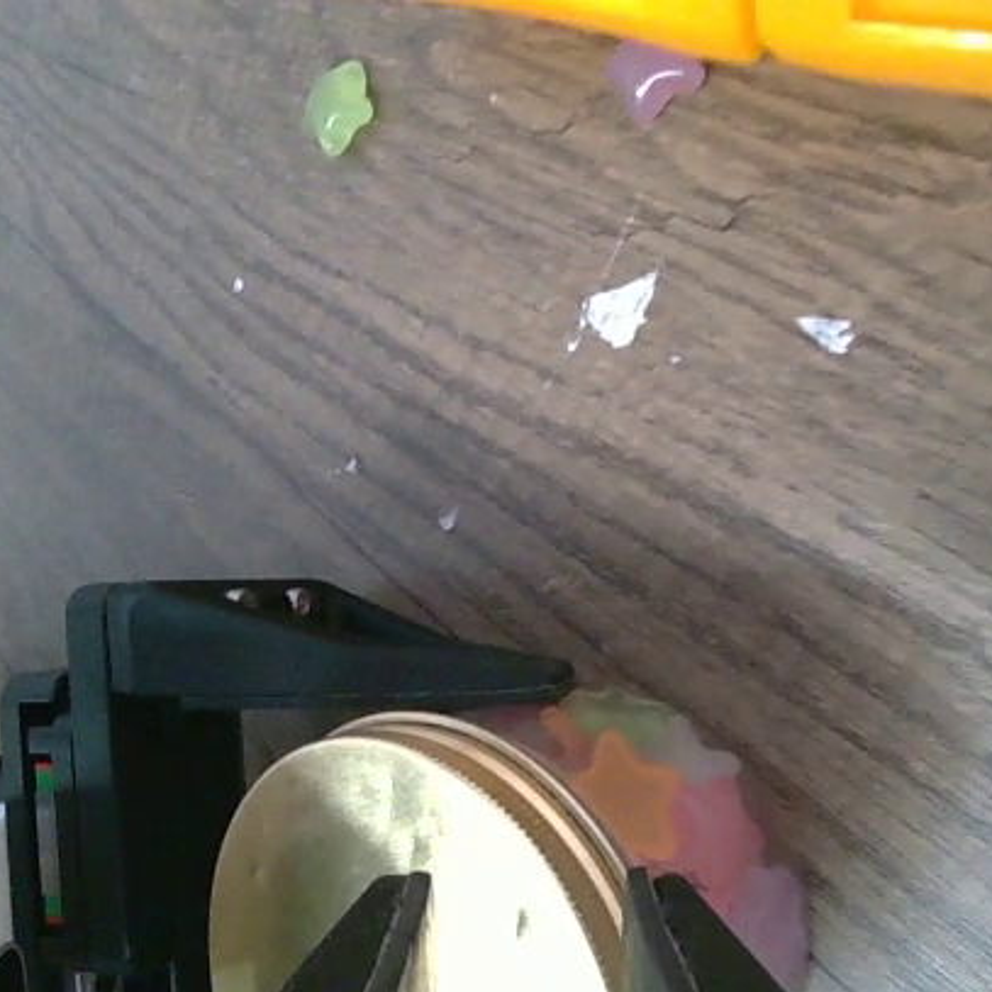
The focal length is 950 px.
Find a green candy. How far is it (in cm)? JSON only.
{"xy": [340, 108], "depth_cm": 22.6}
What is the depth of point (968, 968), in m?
0.149
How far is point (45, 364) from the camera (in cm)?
32.4
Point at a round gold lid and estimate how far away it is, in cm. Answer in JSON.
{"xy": [400, 793], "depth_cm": 13.4}
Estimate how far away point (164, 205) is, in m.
0.279
